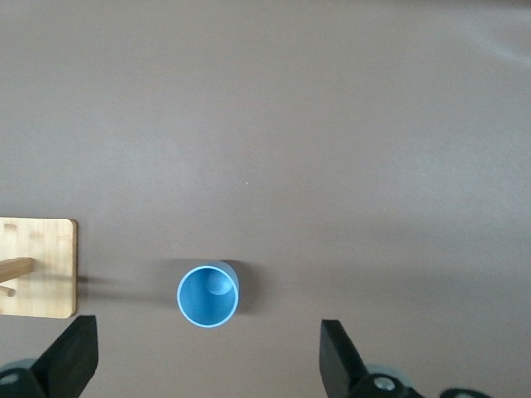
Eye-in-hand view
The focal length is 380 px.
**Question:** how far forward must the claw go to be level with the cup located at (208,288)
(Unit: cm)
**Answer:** 40.7 cm.

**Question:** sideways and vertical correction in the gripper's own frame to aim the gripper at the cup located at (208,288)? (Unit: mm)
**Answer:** Aligning the claw with the cup located at (208,288) in the end effector's frame takes 27 mm left and 113 mm down.

